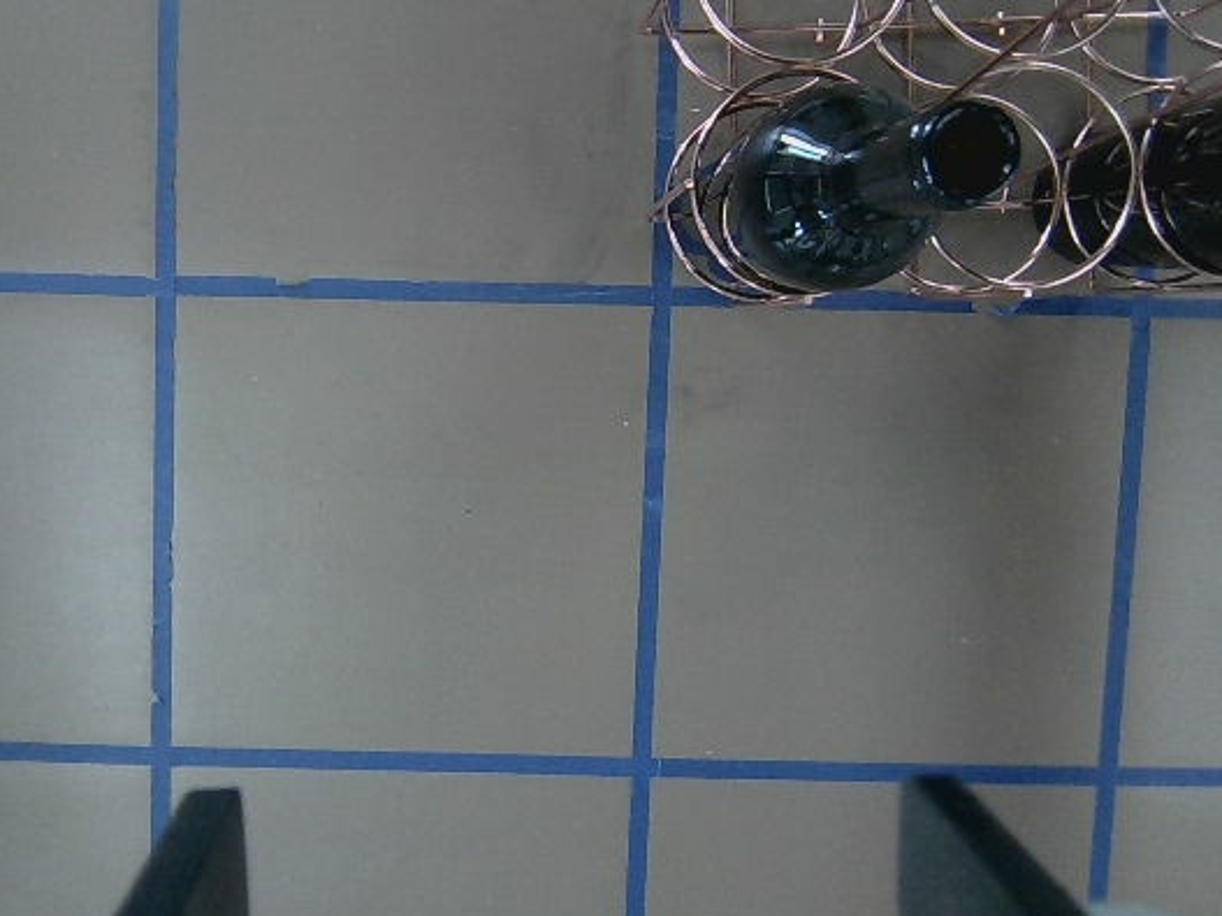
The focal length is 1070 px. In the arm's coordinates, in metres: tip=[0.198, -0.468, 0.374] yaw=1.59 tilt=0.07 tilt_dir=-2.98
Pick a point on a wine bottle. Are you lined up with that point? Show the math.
Wine bottle: pixel (838, 186)
Spot straight below the gripper: (521, 508)
Gap right in the image ≈ 0.098 m
Gap up in the image ≈ 0.122 m
Image right, in the arm's axes = (cos(yaw), sin(yaw)) = (cos(1.59), sin(1.59)) = (-0.019, 1.000)
Image up, in the arm's axes = (-sin(yaw), cos(yaw)) = (-1.000, -0.019)
Move = gap right × image right + gap up × image up = 0.098 × (-0.019, 1.000) + 0.122 × (-1.000, -0.019) = (-0.124, 0.096) m
Goal = tip + move = (0.198, -0.468) + (-0.124, 0.096) = (0.074, -0.372) m
Length of the move = √((-0.124)² + 0.096²) = 0.157 m
Lined up (within 0.02 m)? 0.157 ≥ 0.02, so no
